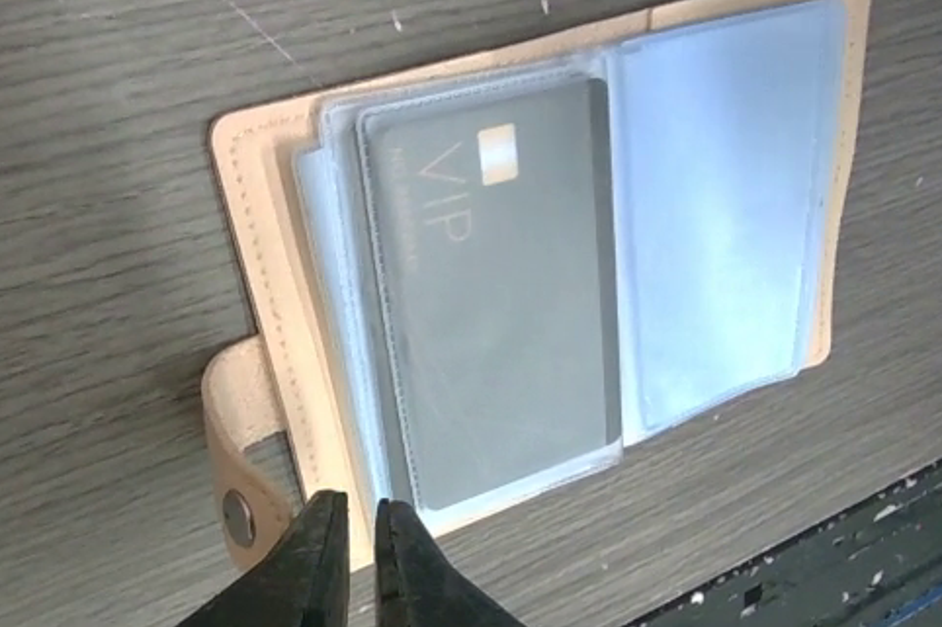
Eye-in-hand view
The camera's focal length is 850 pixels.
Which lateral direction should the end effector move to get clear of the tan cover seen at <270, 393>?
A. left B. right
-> B. right
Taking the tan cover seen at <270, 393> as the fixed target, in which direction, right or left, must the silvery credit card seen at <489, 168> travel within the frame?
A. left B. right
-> A. left
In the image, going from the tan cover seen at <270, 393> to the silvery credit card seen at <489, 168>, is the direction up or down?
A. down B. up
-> B. up
